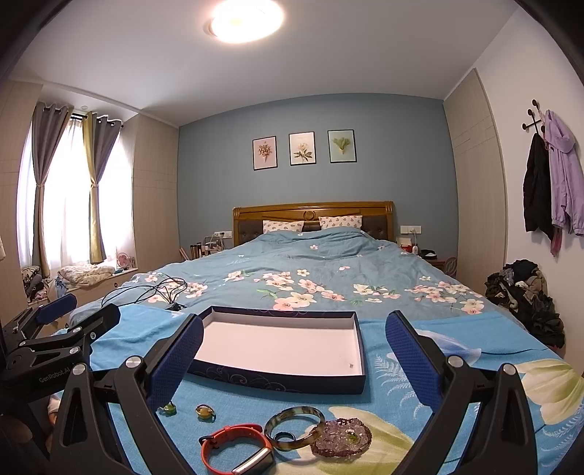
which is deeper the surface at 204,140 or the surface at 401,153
surface at 204,140
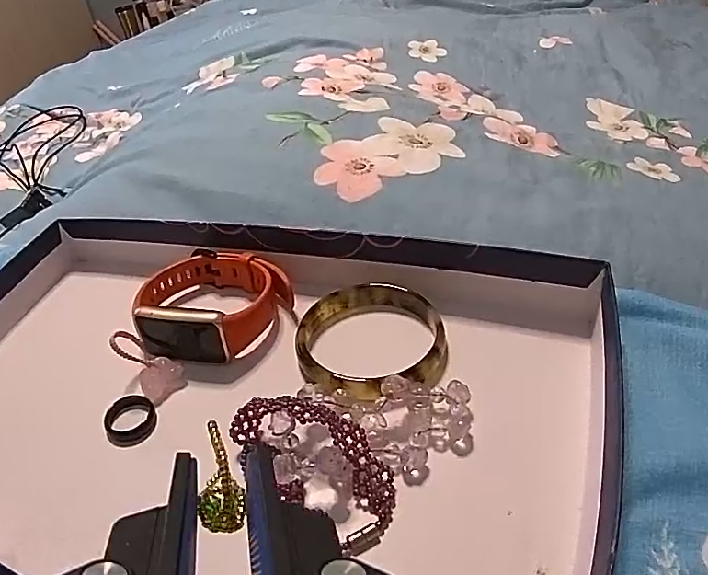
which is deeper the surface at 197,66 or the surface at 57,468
surface at 197,66
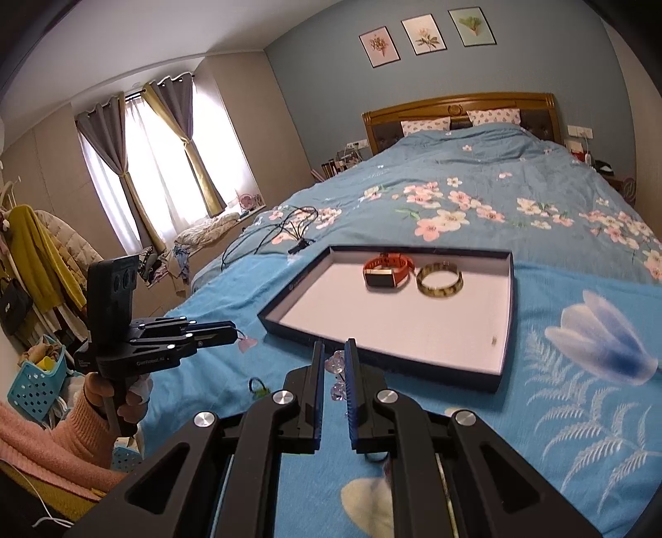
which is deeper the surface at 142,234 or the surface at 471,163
surface at 142,234
